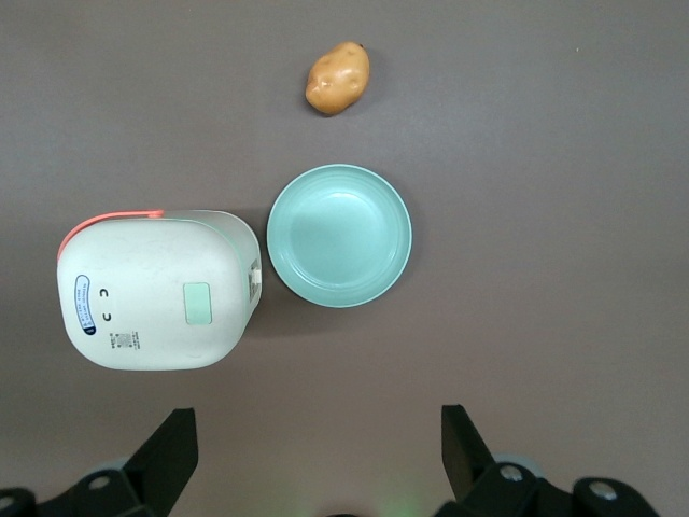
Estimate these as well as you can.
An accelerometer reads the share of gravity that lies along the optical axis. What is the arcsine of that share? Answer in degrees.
approx. 79°
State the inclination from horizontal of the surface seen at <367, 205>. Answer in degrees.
approx. 7°
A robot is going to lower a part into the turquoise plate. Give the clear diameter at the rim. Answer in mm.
approx. 185mm
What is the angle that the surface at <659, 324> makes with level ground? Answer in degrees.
approx. 0°
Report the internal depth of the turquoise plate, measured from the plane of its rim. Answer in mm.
approx. 15mm
